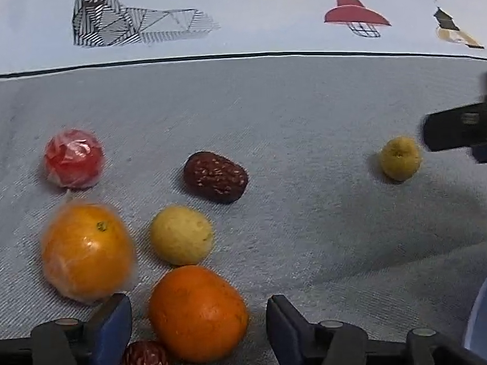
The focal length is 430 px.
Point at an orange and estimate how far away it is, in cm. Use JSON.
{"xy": [200, 317], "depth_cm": 13.5}
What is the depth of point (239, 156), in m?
0.242
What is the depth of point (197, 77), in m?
0.294
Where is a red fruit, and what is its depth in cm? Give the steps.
Position in the image: (73, 155)
Edge pixels: (44, 159), (104, 159)
Size in pixels = 104 - 44 = 60 px
True size ~ 3.0 cm
Depth = focal length * true size / size in pixels = 430 * 3.0 / 60 = 21.5 cm
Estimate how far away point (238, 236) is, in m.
0.204
